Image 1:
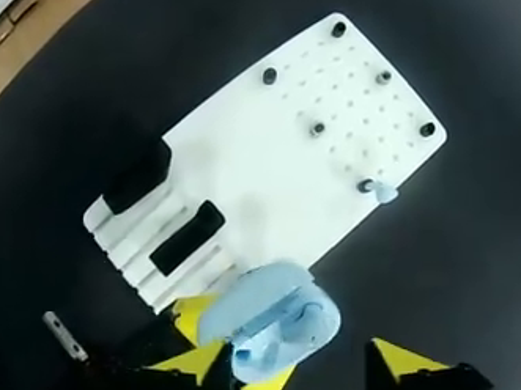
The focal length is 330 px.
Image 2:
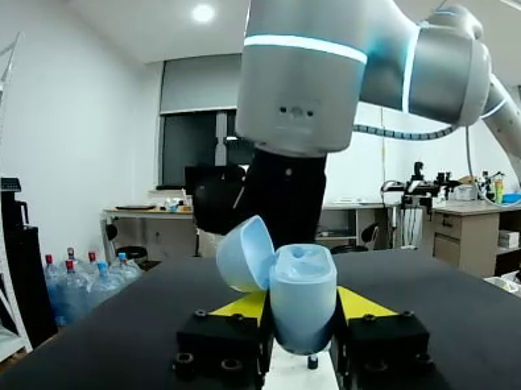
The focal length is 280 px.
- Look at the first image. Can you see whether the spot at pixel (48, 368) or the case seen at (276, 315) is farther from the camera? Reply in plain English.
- The spot at pixel (48, 368) is more distant.
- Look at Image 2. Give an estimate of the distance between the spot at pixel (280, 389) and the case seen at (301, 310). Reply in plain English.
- Roughly 17.3 centimeters.
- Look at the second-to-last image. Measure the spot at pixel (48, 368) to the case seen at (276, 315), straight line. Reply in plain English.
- Around 29.0 centimeters.
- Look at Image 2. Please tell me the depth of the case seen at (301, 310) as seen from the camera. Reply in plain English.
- The case seen at (301, 310) sits about 9.5 centimeters away.
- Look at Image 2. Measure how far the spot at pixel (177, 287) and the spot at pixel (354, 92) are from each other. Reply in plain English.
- My estimate is 45.6 centimeters.
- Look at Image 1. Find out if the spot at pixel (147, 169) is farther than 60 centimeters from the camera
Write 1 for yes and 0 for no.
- 0
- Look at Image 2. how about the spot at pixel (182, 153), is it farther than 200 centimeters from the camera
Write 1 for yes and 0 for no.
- 1
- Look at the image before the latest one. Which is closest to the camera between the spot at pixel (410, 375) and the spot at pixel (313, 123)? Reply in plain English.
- The spot at pixel (410, 375) is closer to the camera.
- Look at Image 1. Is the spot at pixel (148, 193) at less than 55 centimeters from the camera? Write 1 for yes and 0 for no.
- 1
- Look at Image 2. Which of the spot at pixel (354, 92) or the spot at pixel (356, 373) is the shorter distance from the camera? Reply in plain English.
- The spot at pixel (356, 373) is closer.
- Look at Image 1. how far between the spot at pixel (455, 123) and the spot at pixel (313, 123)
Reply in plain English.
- Roughly 14.2 centimeters in a straight line.
